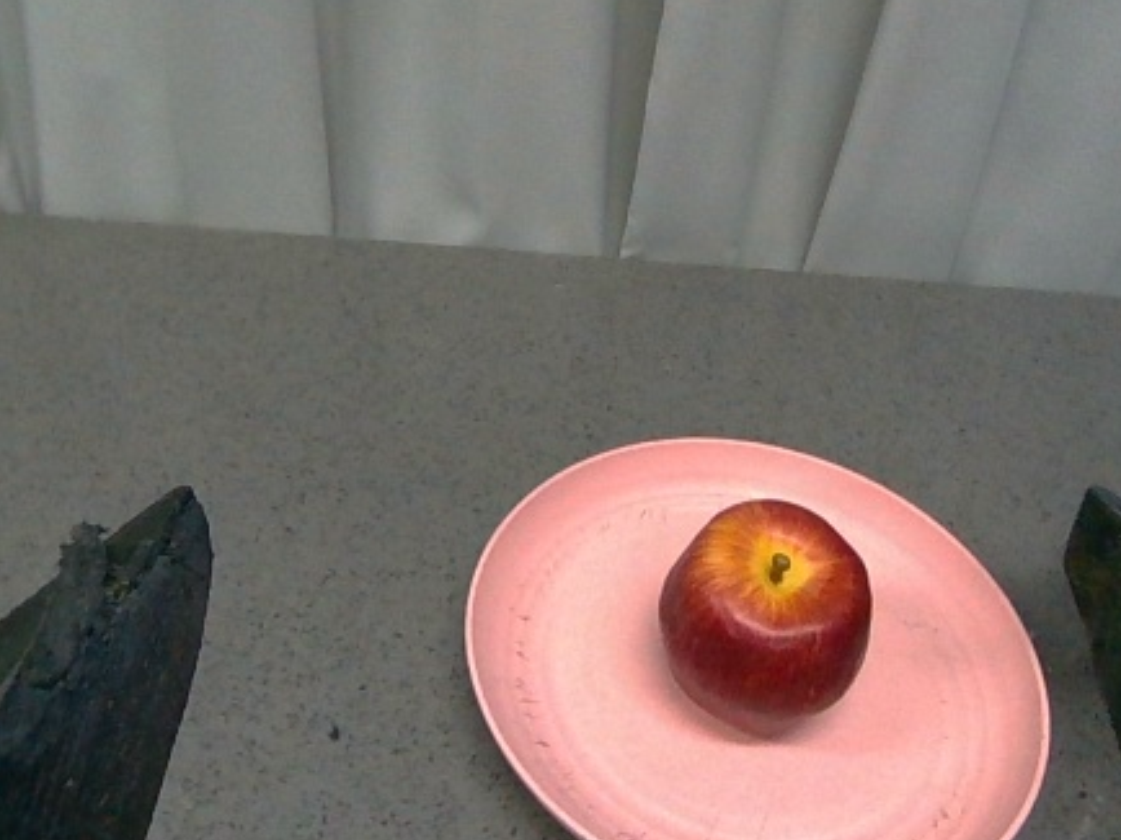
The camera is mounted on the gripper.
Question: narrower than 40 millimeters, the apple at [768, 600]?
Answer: no

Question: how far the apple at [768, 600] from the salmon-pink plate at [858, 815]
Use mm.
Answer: 86 millimeters

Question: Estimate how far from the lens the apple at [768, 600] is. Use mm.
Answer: 370 millimeters

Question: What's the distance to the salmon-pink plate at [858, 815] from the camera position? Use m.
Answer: 0.372 meters

